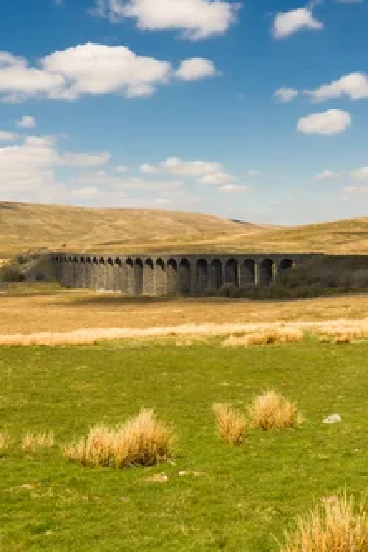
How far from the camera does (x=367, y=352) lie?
94.0ft

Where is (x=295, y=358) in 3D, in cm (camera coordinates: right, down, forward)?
(461, 343, 2795)

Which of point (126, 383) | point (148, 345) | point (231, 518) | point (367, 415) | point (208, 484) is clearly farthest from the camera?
point (148, 345)

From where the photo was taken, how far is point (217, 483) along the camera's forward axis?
1185 centimetres

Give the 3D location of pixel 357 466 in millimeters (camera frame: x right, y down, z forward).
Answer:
(3116, 3433, 12304)

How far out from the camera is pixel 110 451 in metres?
13.5

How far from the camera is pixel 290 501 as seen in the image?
34.7 feet

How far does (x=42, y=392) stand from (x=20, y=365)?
634 cm

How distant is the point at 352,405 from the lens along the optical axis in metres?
18.4

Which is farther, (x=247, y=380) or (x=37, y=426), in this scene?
(x=247, y=380)

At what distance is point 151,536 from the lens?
9.41m

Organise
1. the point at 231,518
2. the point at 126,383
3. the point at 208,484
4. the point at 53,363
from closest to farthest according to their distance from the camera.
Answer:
the point at 231,518, the point at 208,484, the point at 126,383, the point at 53,363

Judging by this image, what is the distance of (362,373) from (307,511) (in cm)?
1439

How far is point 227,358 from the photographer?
2845 cm

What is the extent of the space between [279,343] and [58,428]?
18684 millimetres

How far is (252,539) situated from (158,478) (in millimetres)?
3692

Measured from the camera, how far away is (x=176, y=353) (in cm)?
3068

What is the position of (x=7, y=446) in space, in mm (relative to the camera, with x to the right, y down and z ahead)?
(-3783, 3662, 14588)

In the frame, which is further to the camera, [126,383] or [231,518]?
[126,383]

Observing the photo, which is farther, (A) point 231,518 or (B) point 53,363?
(B) point 53,363

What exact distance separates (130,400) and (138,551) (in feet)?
37.4

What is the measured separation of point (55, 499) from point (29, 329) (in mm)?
42411

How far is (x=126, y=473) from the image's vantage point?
1284 centimetres
